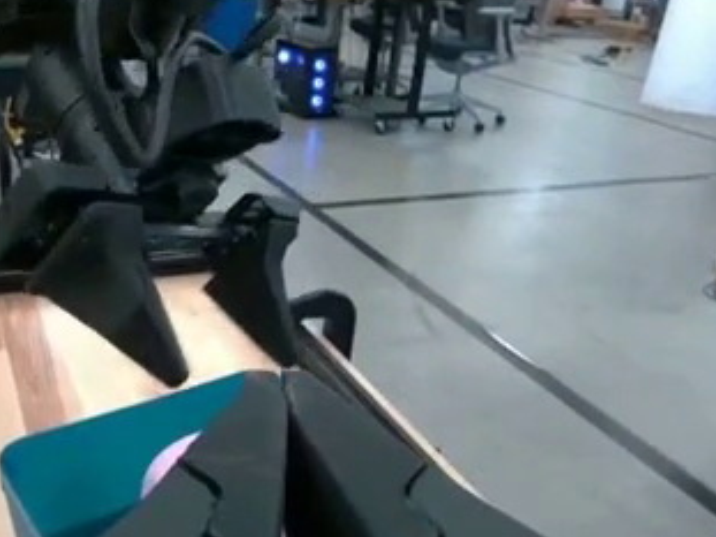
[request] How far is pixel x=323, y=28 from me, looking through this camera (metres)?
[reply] 4.945 m
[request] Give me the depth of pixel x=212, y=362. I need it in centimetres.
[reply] 60.6 cm
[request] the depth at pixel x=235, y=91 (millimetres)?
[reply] 335 mm
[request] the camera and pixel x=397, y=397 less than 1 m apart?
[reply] no
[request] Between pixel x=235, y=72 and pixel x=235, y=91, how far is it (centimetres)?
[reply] 1.0 cm
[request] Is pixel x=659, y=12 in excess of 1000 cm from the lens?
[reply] no
